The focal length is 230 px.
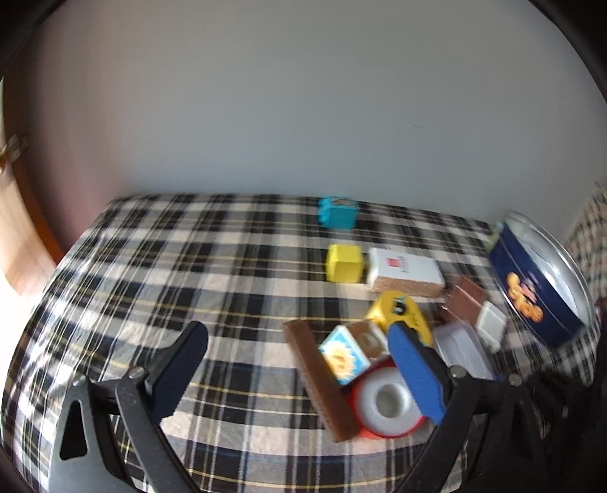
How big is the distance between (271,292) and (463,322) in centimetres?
18.7

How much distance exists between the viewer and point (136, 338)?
0.521 feet

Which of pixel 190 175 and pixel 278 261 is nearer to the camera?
pixel 278 261

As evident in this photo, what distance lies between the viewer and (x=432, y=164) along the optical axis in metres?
0.31

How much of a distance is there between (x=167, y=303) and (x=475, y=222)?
1.701 ft

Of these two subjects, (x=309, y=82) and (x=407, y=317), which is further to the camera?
(x=309, y=82)

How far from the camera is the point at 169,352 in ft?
0.24

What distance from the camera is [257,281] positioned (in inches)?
8.62

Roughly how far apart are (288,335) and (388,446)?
11.4 cm

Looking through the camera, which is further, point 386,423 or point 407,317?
point 407,317

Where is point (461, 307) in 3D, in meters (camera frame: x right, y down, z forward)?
(0.165, 0.049, 0.188)

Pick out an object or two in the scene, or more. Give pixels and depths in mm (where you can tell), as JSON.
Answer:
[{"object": "blue cookie tin", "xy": [531, 292]}, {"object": "plaid cloth", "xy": [152, 266], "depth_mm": 221}, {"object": "white-topped cork block", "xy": [404, 271], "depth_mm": 207}]

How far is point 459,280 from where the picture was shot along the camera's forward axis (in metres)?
0.21

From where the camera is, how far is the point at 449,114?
251 mm

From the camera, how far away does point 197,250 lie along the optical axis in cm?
24.5

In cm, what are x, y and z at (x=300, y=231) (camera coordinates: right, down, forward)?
(0.4, -3.4, 28.2)

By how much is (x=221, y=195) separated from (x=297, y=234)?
0.15m

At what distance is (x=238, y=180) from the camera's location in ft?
1.12
